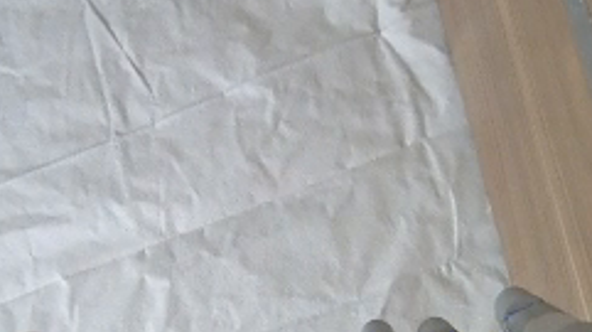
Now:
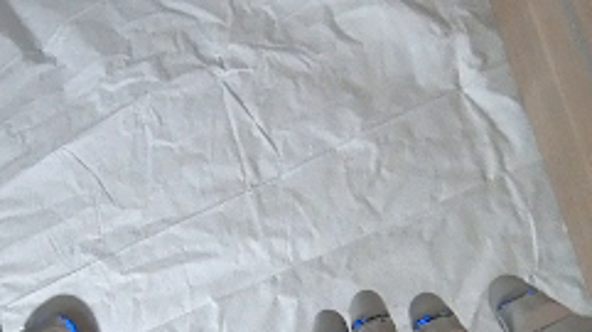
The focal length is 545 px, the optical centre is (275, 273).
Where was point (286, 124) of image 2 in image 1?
[163, 57]
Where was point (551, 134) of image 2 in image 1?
[486, 91]
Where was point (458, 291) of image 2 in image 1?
[366, 280]
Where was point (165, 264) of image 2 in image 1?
[1, 228]
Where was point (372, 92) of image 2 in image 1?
[272, 25]
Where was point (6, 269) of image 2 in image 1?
out of view
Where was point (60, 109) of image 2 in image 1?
out of view
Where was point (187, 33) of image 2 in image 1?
out of view
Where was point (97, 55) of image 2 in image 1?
out of view
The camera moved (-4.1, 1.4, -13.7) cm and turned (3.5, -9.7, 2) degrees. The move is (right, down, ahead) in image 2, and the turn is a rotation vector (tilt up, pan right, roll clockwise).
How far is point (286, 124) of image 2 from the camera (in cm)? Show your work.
In image 1: (163, 57)
Lens distortion: small, but non-square pixels can throw off triangulation
Estimated depth ≈ 75.5 cm
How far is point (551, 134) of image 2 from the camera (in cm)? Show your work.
In image 1: (486, 91)
Lens distortion: small, but non-square pixels can throw off triangulation
Estimated depth ≈ 54.4 cm
